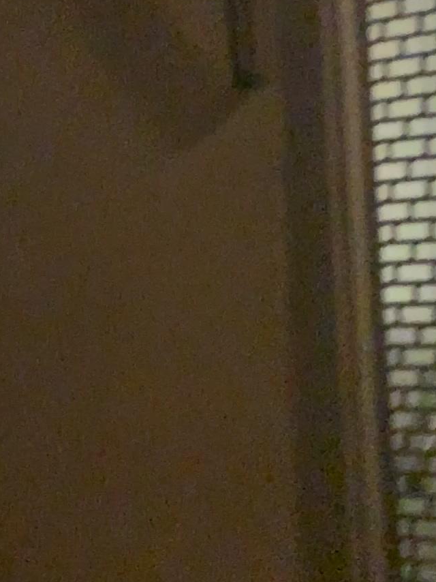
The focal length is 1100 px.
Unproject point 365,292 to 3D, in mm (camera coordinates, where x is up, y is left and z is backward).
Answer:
(-4, -434, -3228)

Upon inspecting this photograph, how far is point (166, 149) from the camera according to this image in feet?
11.4

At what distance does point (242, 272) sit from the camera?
11.0 feet

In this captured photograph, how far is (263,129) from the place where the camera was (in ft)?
10.8

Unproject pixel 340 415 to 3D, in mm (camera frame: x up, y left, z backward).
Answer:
(-358, -355, -3225)

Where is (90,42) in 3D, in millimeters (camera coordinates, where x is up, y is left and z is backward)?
(834, 431, -3642)

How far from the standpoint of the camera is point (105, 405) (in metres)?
3.64

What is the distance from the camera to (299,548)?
3.28m

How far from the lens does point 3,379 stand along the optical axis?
3883 millimetres

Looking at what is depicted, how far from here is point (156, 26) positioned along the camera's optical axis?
349 centimetres

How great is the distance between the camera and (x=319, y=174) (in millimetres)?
3256

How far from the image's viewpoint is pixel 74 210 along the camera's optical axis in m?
3.69
